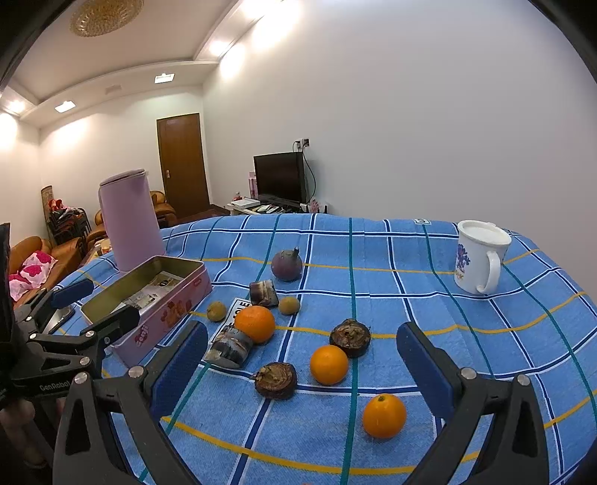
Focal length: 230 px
**If someone who confuses left with right were asked to point at the object on the right here, which would they point at, the pink cylinder at [125, 197] or the purple round fruit at [287, 263]?**
The pink cylinder.

**Sweeping across the picture rightward, which of the small orange at [384, 415] or the white mug gets touched first?**
The small orange.

**Advising a photographer using on-camera flash on two matching objects: which risks being overexposed, the white mug or the pink cylinder at [125, 197]?**
The white mug.

**Trimming the image from the bottom edge upward, which of the small orange at [384, 415] or the white mug stays visible longer?**
The white mug.

**Assuming the lens faces south, is the pink cylinder at [125, 197] east or west of the purple round fruit at [287, 263]?**
East.

**If you pan a magnifier downward starting at the photo's top edge, which of the small orange at [384, 415] or the white mug does it pass over first?**
The white mug.

